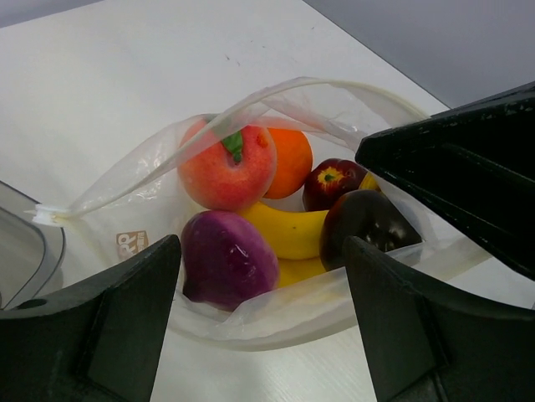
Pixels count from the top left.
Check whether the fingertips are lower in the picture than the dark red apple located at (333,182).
yes
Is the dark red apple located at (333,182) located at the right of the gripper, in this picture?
yes
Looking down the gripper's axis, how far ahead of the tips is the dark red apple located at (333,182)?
11.8cm
